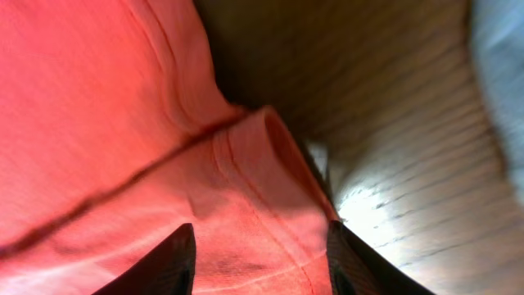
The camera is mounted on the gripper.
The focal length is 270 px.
Which side of the fingers is the light-blue cloth garment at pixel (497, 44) on, and how far over in millimetres? right by 57 mm
What is the vertical displacement of the light-blue cloth garment from the gripper axis in the end effector's frame in millimetres? up by 67 mm
